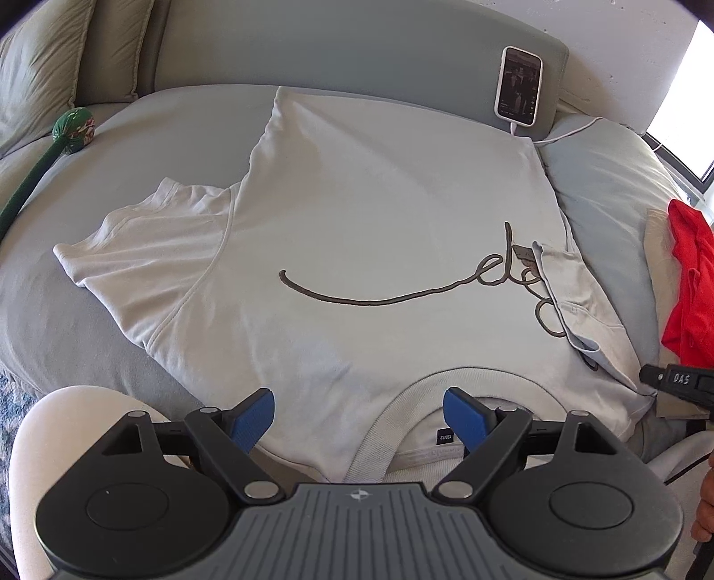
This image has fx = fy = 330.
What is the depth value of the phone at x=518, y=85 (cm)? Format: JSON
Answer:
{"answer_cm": 45.8}
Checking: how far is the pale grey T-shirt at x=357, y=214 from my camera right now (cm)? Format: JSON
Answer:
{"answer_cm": 28.8}
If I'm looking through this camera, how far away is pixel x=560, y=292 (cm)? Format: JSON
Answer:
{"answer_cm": 26.1}
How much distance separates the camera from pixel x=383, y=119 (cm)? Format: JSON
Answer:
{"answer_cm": 43.2}
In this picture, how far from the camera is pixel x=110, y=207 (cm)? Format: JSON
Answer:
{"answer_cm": 25.2}
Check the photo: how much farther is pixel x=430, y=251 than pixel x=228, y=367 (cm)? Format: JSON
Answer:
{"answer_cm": 9.8}
